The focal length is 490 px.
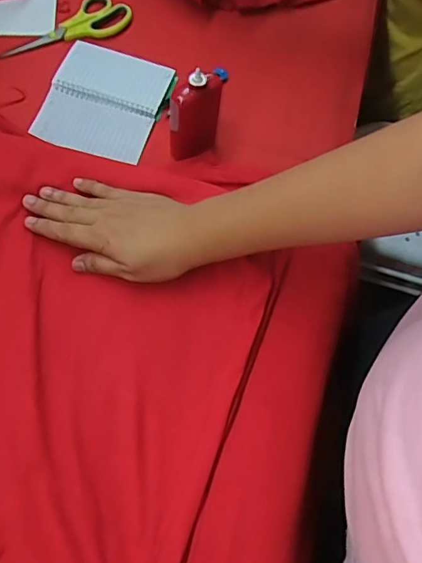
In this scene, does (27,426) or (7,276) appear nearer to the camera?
(27,426)

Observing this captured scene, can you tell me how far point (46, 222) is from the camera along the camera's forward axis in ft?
1.611

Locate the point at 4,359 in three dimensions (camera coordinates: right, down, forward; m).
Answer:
(-0.183, 0.069, 0.435)

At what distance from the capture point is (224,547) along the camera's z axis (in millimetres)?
431

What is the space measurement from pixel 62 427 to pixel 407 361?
28.2 centimetres

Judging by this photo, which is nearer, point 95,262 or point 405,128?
point 405,128

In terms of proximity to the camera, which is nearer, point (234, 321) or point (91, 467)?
point (91, 467)

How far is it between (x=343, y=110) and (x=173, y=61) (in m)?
0.229

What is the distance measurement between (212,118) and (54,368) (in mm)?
301

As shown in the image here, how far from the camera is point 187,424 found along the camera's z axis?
0.441m

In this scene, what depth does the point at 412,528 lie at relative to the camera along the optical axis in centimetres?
27.2

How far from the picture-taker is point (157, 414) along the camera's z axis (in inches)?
17.37

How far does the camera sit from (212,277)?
1.549ft

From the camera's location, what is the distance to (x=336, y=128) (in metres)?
0.621

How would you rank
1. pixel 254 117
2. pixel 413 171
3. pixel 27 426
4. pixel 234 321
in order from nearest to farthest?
1. pixel 413 171
2. pixel 27 426
3. pixel 234 321
4. pixel 254 117

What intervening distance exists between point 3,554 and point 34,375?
13.6 centimetres

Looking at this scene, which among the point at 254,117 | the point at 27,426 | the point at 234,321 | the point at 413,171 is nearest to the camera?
the point at 413,171

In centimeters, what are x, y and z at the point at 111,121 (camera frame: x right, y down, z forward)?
(-12.0, -19.2, 58.5)

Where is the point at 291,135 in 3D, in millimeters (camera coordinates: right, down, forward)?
(100, -181, 605)

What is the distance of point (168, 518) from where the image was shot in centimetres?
40.8

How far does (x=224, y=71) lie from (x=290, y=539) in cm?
53.5

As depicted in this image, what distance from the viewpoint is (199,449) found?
43.4 centimetres

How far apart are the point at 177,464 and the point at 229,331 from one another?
0.412ft
